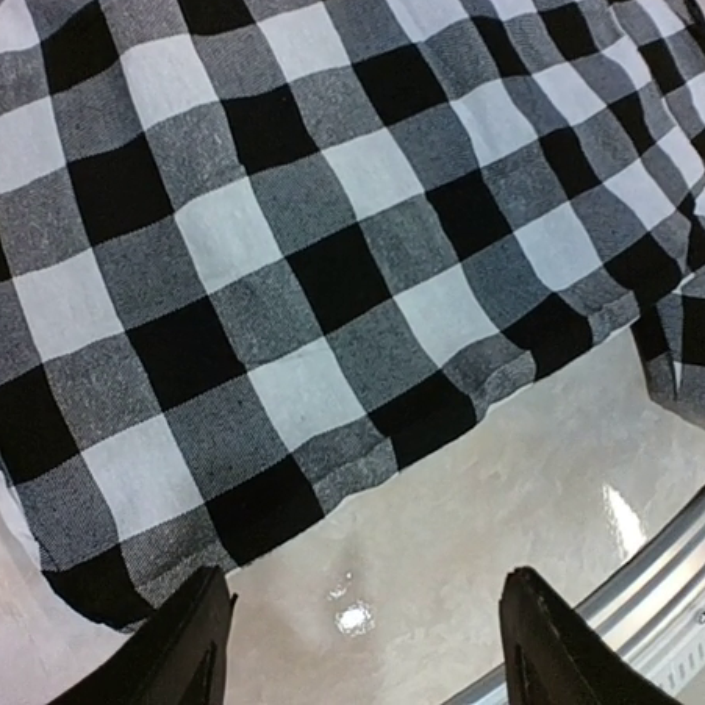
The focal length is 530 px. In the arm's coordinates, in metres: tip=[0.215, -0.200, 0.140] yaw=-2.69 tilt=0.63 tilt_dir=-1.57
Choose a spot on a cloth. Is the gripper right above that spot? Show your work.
Cloth: pixel (236, 224)
Spot straight below the gripper: (280, 495)
Gap right in the image ≈ -0.017 m
Gap up in the image ≈ 0.112 m
Image right, in the arm's axes = (cos(yaw), sin(yaw)) = (cos(-2.69), sin(-2.69)) = (-0.900, -0.436)
Image up, in the arm's axes = (-sin(yaw), cos(yaw)) = (0.436, -0.900)
Move = gap right × image right + gap up × image up = -0.017 × (-0.900, -0.436) + 0.112 × (0.436, -0.900) = (0.064, -0.093) m
Goal = tip + move = (0.215, -0.200) + (0.064, -0.093) = (0.279, -0.293) m
Distance to move = √(0.064² + (-0.093)²) = 0.113 m
Lined up (within 0.02 m)? 0.113 ≥ 0.02, so no
